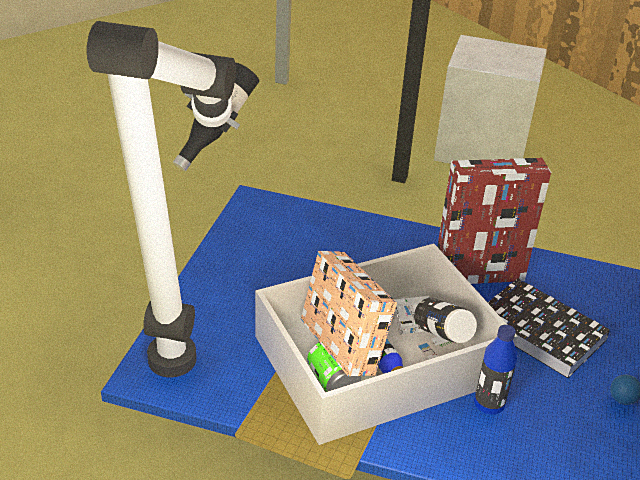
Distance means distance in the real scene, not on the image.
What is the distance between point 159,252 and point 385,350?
0.489 m

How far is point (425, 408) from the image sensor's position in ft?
5.473

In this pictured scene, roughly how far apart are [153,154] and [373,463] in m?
0.656

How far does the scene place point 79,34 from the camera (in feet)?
14.166

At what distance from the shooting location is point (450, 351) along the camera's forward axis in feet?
5.864

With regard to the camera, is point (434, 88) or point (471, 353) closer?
point (471, 353)

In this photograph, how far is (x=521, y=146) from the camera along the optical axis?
11.230 ft

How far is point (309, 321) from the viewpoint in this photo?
1.714m

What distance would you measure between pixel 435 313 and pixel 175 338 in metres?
0.492

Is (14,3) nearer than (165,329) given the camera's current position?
No

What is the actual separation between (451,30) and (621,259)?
1873mm

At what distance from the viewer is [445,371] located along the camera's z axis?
1.627m

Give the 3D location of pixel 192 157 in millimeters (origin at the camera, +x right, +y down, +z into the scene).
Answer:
(-244, -158, 1720)

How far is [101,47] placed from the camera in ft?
3.936

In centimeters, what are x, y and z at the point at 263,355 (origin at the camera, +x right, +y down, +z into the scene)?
(-11.1, 22.6, 175.8)

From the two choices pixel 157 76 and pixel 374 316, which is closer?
pixel 157 76

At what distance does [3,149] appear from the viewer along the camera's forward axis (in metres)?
3.484
